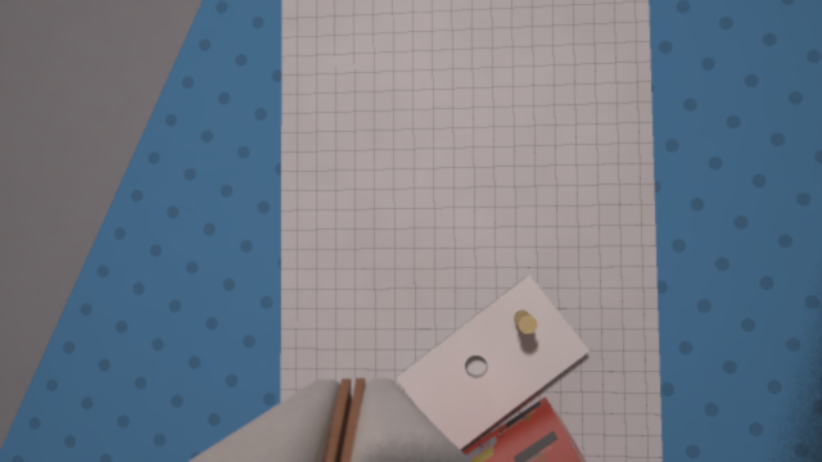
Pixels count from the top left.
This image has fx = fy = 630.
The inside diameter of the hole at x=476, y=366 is 1.6 cm.
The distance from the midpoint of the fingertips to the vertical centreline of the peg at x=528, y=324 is 5.4 cm.
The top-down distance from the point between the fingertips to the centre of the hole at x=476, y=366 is 5.4 cm.
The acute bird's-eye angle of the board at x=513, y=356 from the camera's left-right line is 38 deg.
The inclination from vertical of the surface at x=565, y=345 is 90 deg.
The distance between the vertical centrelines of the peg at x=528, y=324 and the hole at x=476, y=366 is 4.6 cm.
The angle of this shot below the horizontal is 84 deg.
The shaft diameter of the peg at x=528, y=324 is 1.1 cm.
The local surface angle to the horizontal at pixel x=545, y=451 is 90 deg.
